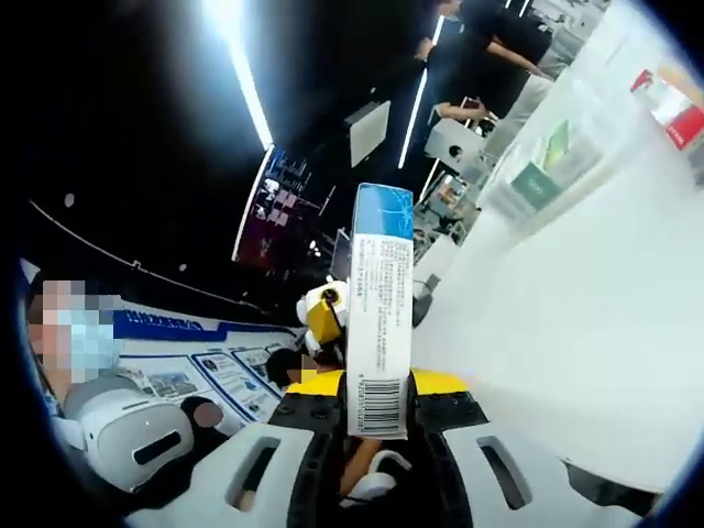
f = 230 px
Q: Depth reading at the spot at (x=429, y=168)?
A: 16.0 feet
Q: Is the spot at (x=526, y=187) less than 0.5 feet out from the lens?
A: Nope
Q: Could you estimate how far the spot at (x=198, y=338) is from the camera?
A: 5.6 feet
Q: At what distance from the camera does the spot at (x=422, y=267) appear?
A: 6.9 feet
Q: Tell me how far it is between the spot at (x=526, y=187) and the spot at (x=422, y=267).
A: 6.1 feet
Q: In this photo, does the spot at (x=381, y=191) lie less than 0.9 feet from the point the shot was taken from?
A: Yep
